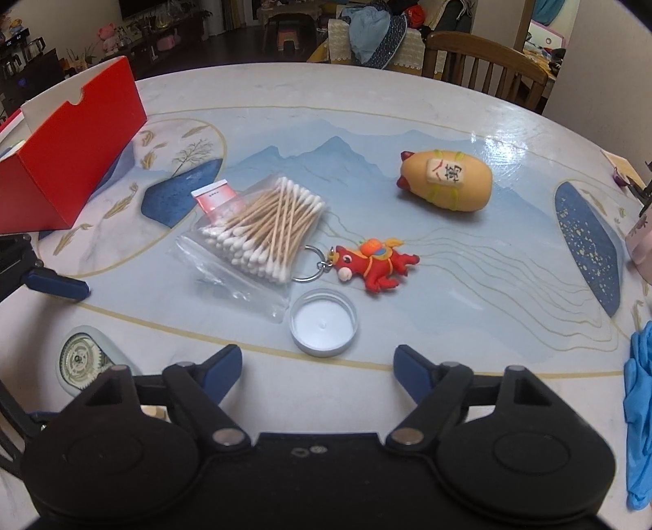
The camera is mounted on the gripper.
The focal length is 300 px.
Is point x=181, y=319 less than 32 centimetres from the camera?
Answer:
yes
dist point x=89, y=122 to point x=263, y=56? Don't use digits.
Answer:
two hundred ninety-six centimetres
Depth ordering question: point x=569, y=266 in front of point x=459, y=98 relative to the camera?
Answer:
yes
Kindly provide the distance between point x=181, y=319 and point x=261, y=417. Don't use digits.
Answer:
eight centimetres
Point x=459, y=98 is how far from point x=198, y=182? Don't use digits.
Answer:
thirty-nine centimetres
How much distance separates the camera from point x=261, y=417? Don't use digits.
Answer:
fifteen centimetres
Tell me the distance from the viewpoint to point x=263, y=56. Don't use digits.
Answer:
two hundred thirty-seven centimetres
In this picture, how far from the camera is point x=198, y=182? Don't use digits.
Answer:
twenty-six centimetres
